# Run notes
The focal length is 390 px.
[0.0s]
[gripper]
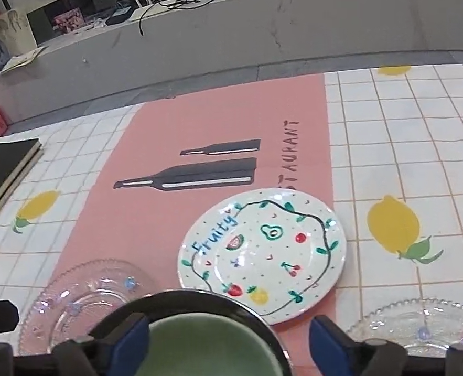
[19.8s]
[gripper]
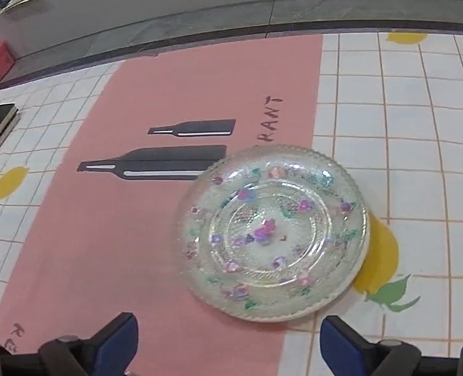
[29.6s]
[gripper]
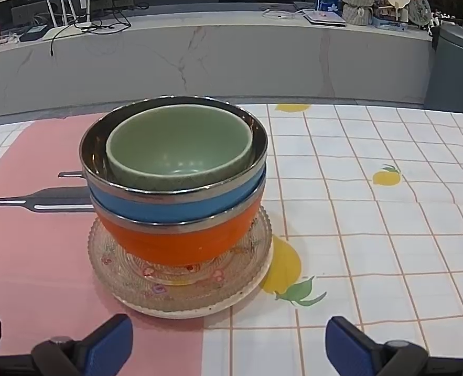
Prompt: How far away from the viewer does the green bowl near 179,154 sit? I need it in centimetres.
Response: 28.6 cm

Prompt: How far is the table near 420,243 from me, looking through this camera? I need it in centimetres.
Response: 34.0 cm

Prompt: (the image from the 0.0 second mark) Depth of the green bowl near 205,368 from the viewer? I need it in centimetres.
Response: 20.3 cm

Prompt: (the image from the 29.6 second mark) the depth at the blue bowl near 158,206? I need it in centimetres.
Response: 22.6 cm

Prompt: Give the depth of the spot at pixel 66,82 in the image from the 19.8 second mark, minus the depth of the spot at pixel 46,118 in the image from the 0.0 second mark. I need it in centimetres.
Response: -120.3 cm

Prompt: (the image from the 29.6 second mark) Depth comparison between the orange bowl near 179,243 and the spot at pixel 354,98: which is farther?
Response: the spot at pixel 354,98

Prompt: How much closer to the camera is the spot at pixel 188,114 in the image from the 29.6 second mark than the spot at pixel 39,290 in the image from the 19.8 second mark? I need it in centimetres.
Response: 4.9 cm

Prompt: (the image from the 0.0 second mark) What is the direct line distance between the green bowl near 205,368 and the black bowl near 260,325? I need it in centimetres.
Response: 4.3 cm

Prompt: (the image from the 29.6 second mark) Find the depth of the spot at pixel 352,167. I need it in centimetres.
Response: 43.9 cm

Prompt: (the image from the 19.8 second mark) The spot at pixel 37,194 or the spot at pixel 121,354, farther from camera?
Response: the spot at pixel 37,194

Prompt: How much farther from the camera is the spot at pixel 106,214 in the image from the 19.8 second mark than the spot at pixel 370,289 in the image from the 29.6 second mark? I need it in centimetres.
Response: 7.7 cm

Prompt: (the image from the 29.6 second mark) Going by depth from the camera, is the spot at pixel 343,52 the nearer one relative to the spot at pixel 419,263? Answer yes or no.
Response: no

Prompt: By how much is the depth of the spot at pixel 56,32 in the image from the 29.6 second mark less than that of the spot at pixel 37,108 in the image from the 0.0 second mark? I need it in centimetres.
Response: 38.2 cm

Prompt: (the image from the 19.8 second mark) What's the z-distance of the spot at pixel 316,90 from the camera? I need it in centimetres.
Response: 40.7 cm

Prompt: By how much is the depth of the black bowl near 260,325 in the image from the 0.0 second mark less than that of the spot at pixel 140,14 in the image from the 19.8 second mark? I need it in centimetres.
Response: 133.1 cm

